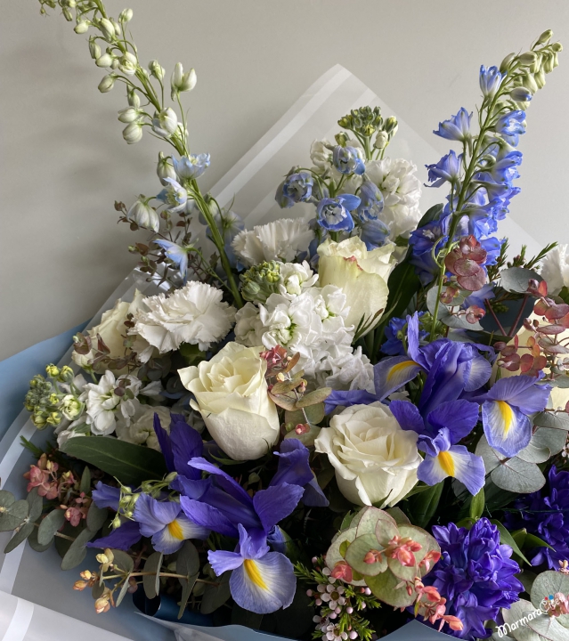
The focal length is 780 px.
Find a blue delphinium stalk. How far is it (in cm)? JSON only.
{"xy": [482, 159], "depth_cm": 47.4}
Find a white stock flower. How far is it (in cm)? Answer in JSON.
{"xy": [298, 325], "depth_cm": 46.3}
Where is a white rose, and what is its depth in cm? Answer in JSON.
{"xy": [235, 401], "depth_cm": 42.3}
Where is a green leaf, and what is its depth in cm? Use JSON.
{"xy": [117, 458], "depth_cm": 48.2}
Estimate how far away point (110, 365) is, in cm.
52.8
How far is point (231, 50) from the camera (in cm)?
64.2
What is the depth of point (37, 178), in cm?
61.6
